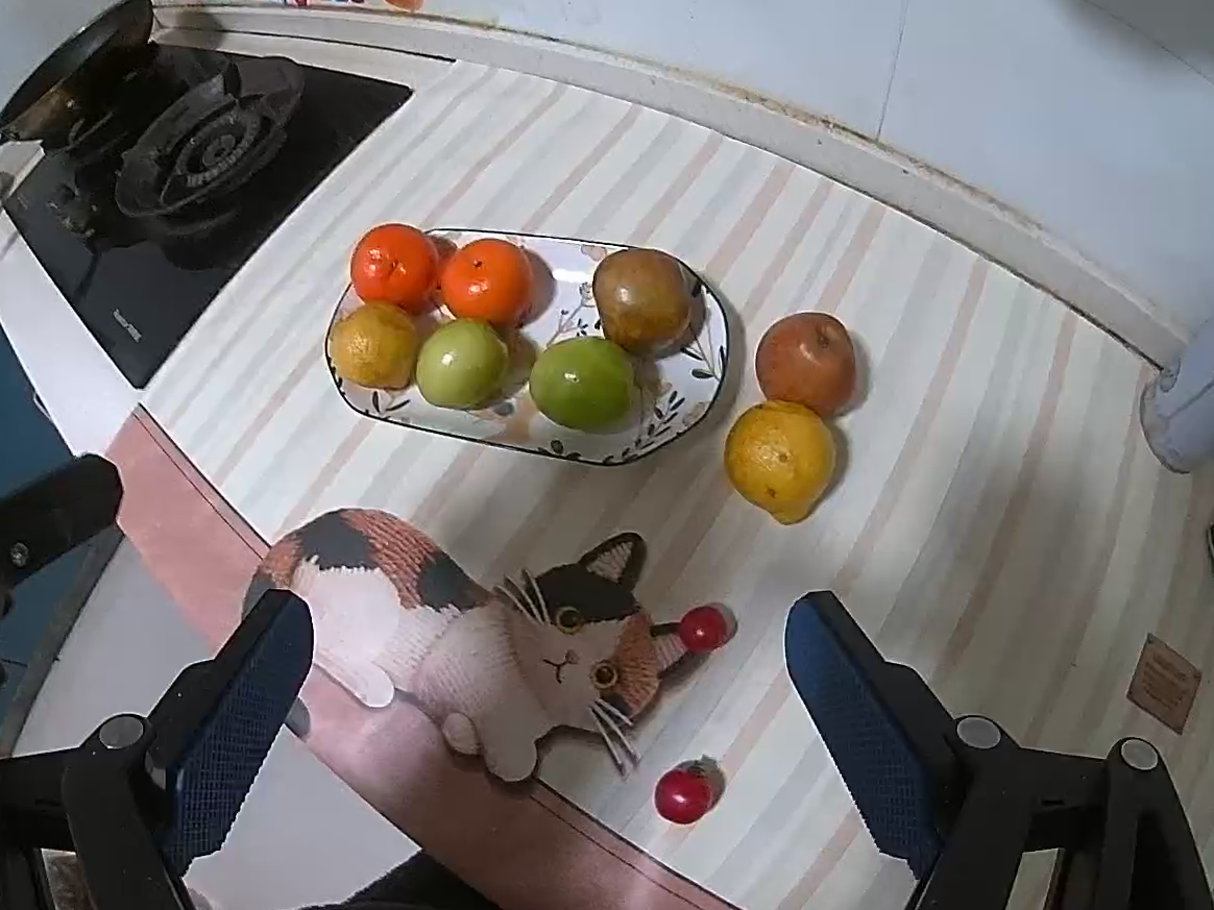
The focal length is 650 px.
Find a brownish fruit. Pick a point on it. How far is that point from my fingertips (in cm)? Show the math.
Where the fingertips would meet: pixel (551, 599), depth ~ 12.9 cm
Brownish fruit: pixel (644, 300), depth ~ 36.3 cm
Forward = object depth - fingertip depth = 36.3 - 12.9 = 23.4 cm
Right of the fingertips ~ 5.5 cm
Down from the fingertips ~ -10.6 cm
Total distance = sqrt(forward**2 + right**2 + down**2) = sqrt(23.4**2 + 5.5**2 + (-10.6)**2) = 26.3 cm
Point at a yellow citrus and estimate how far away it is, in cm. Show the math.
Position in the image: (372, 344)
Edges: (363, 387), (384, 304)
Apparent size = sqrt((384 - 363)**2 + (387 - 304)**2) = 86 px
Actual size ~ 5.6 cm
Distance from the camera = focal length * actual size / apparent size = 650 * 5.6 / 86 = 42.3 cm
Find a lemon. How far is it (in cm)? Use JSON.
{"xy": [780, 458], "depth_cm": 32.0}
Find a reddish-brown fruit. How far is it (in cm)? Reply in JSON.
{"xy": [806, 362], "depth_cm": 33.8}
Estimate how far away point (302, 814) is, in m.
1.035
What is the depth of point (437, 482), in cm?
41.2
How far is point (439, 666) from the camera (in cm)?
36.3
